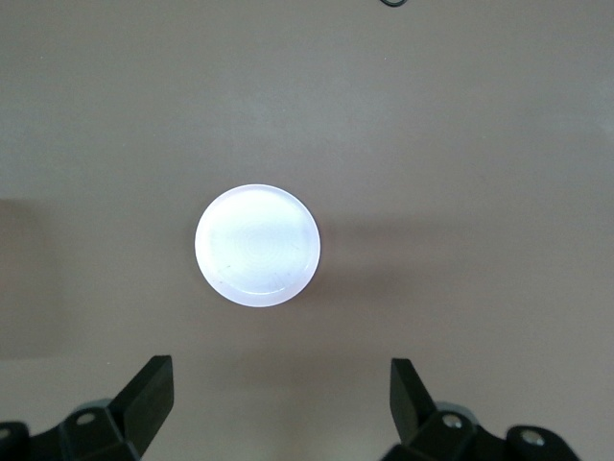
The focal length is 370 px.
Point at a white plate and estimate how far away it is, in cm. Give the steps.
Position in the image: (256, 244)
Opposite edges: (195, 245), (319, 245)
Span in pixels = 319 − 195 = 124 px
Real span ≈ 18.4 cm
Distance from the camera = focal length × real span / span in pixels = 370 × 18.4 / 124 = 54.9 cm
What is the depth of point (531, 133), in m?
0.53
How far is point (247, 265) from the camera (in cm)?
56.2
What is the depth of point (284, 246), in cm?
55.5
